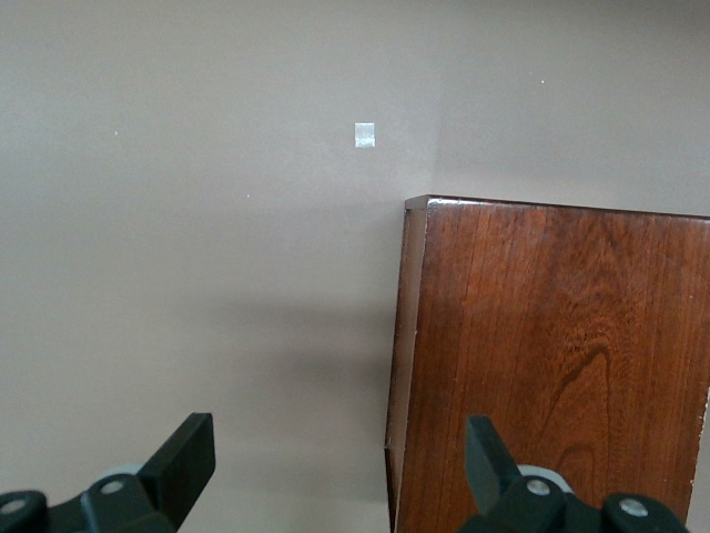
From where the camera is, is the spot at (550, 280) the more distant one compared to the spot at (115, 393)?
no
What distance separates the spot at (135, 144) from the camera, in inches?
20.9 inches
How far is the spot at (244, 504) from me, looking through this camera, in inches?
23.5 inches
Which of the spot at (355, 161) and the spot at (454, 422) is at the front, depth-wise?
the spot at (454, 422)
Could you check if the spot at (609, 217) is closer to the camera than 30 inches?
yes
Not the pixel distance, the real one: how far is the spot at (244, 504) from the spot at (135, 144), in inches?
19.8 inches
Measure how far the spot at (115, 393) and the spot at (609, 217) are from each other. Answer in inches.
24.2 inches
